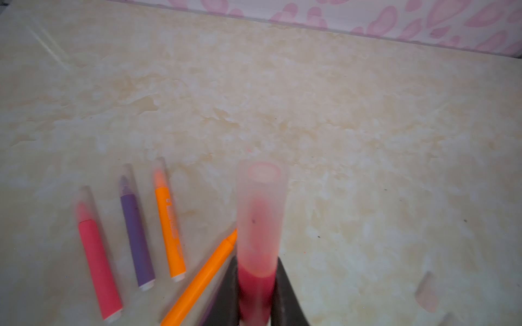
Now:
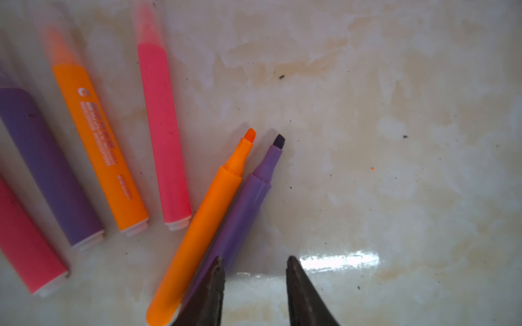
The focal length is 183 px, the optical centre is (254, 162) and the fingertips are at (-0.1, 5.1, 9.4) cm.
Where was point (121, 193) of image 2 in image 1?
[176, 255]
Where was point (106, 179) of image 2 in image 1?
[171, 244]
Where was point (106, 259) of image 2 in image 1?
[149, 301]
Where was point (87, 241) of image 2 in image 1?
[148, 284]
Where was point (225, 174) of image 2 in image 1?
[226, 243]
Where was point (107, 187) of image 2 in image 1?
[169, 250]
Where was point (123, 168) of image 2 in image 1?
[178, 240]
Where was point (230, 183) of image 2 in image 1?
[228, 249]
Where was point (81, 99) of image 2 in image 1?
[166, 204]
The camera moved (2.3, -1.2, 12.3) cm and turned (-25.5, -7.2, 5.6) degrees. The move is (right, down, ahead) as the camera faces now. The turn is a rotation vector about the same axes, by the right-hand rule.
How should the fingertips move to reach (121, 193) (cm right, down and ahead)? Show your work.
In image 1: (176, 255)
Lens distortion: small
Without the rotation = (176, 255) rotated by (25.5, 7.2, -5.6) degrees = (213, 170)
Disparity in x = 213 - 121 = 92 px
Pixels from centre = 213 - 254 = -41 px
Depth = (focal length * move right - pixels from centre * move ahead) / disparity = (183 * 2.3 - (-41) * 12.3) / 92 = (420.9 - (-504.3)) / 92 = 925.2 / 92 = 10.1 cm
Right of the camera = (x - centre x) * depth / focal length = (121 - 254) * 10.1 / 183 = -7.3 cm
Down from the camera = (y - centre y) * depth / focal length = (193 - 162) * 10.1 / 183 = 1.7 cm
Offset = (right, down, depth) - fingertips = (-7.3, 1.7, 10.1) - (-0.1, 5.1, 9.4) = (-7.2, -3.4, 0.7) cm
Is that point where the fingertips would close? no
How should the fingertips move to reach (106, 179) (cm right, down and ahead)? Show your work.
In image 1: (171, 244)
Lens distortion: small
Without the rotation = (171, 244) rotated by (25.5, 7.2, -5.6) degrees = (207, 162)
Disparity in x = 207 - 106 = 101 px
Pixels from centre = 207 - 254 = -47 px
Depth = (focal length * move right - pixels from centre * move ahead) / disparity = (183 * 2.3 - (-47) * 12.3) / 101 = (420.9 - (-578.1)) / 101 = 999 / 101 = 9.9 cm
Right of the camera = (x - centre x) * depth / focal length = (106 - 254) * 9.9 / 183 = -8.0 cm
Down from the camera = (y - centre y) * depth / focal length = (179 - 162) * 9.9 / 183 = 0.9 cm
Offset = (right, down, depth) - fingertips = (-8.0, 0.9, 9.9) - (-0.1, 5.1, 9.4) = (-7.9, -4.2, 0.5) cm
Is that point where the fingertips would close? no
